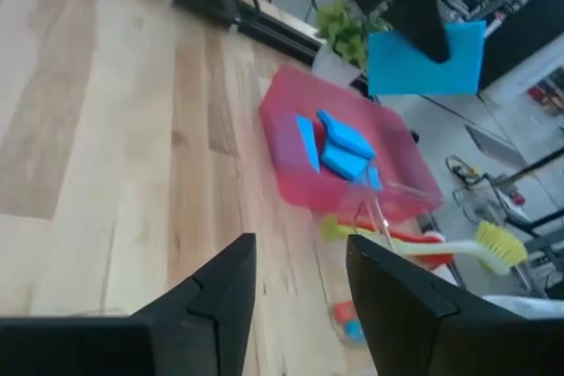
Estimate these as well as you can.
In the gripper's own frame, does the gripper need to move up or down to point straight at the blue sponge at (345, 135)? down
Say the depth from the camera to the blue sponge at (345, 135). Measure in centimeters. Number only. 52.2
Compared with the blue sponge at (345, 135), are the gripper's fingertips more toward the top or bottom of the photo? bottom
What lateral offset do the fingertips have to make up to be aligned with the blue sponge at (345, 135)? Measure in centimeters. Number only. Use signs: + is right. +10.7
